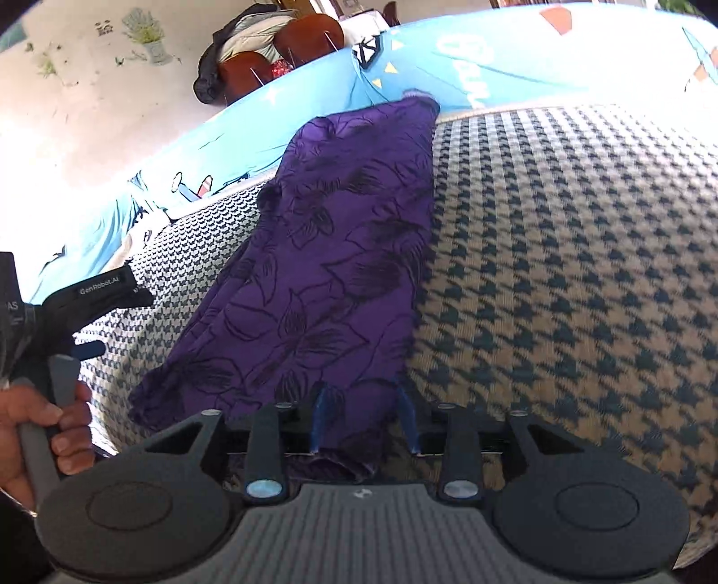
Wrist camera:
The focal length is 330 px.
Report the point-to-point distance between the point at (610, 263) and the point at (369, 204). (in cm) Roughly is fine. Reply in plain English. My estimate is 21 cm.
How far away does the point at (629, 302) sit from the point where this was shot (cm)? Roughly is fine. Reply in plain English. It's roughly 15 cm from the lens.
distance from camera to the point at (543, 289) (cm)? Roughly is fine. Reply in plain English. Roughly 19 cm from the viewpoint.
What's the depth of the point at (339, 338) in this frame (cm)? Roughly is fine. Reply in plain English. 22 cm, roughly.
Tell me which of the point at (610, 263) and the point at (369, 204) sits nearer to the lens. Reply in plain English. I'd say the point at (610, 263).
how far between the point at (141, 80) and the point at (543, 289)
(in cm) Roughly is fine. Reply in plain English. approx 187 cm
Which object, the point at (141, 80) or the point at (385, 164), has more distance to the camera? Reply in plain English. The point at (141, 80) is more distant.
